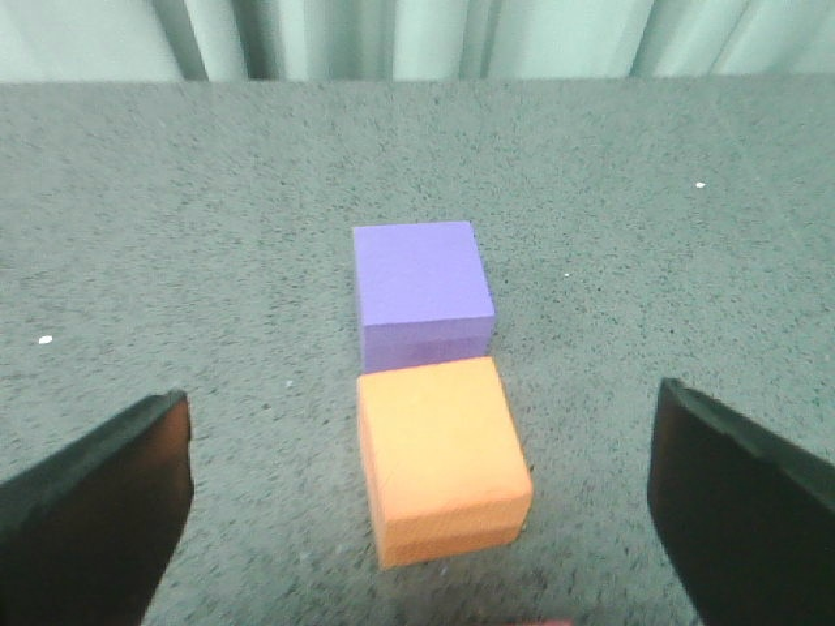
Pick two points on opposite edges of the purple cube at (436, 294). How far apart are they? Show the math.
Actual span ≈ 6.1 cm
Endpoints: (358, 300), (490, 290)
Apparent span = √((490 - 358)² + (300 - 290)²) = 132 px
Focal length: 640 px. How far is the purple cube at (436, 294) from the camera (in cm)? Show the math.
Distance = focal length · actual span / apparent span = 640 · 6.1 / 132 = 29.6 cm
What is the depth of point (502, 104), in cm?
48.9
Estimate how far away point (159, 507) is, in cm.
8.7
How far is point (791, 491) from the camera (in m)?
0.070
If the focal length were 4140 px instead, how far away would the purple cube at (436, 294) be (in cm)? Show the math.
Distance = focal length · actual span / apparent span = 4140 · 6.1 / 132 = 191.3 cm
